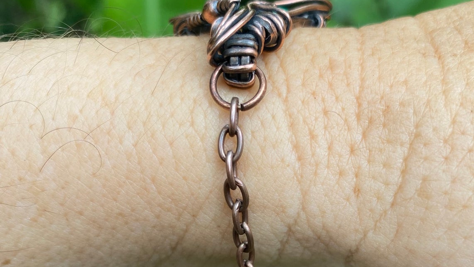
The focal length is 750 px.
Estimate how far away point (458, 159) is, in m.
0.156
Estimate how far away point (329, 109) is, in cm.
16.4
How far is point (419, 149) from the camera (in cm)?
15.9
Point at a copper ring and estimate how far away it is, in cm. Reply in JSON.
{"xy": [243, 104], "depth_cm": 15.7}
